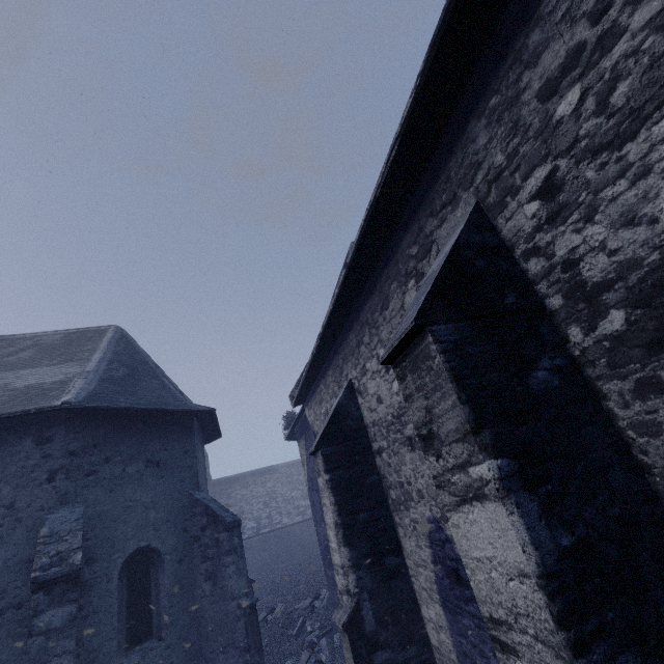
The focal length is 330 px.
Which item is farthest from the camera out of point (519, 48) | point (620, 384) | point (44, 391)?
point (44, 391)

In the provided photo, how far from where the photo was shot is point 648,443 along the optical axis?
2.04 meters

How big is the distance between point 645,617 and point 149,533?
9434 millimetres

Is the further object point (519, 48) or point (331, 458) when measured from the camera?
point (331, 458)

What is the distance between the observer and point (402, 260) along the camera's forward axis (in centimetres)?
441

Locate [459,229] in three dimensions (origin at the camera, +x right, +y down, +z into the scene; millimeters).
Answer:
(1143, -919, 2986)

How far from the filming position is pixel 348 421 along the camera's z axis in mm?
6227

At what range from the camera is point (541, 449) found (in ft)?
6.54

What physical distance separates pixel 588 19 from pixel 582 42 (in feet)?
0.37

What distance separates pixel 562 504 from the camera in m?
1.86

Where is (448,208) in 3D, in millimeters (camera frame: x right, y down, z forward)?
(1215, -1290, 3455)

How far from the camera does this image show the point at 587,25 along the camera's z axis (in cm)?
208

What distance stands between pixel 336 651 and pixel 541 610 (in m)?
10.5

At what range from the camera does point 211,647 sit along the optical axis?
7.71 meters

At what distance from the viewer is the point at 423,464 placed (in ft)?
14.8

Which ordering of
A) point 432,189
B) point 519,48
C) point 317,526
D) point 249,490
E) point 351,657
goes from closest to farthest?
point 519,48 → point 432,189 → point 351,657 → point 317,526 → point 249,490

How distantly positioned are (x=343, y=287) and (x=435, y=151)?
95.1 inches

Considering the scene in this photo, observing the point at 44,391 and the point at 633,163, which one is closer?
the point at 633,163

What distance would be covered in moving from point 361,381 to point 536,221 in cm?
417

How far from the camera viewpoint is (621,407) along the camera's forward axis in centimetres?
216

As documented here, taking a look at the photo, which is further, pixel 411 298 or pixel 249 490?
pixel 249 490

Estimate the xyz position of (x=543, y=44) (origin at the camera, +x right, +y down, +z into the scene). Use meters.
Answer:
(1.50, -2.04, 2.36)

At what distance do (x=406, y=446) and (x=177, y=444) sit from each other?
24.6ft
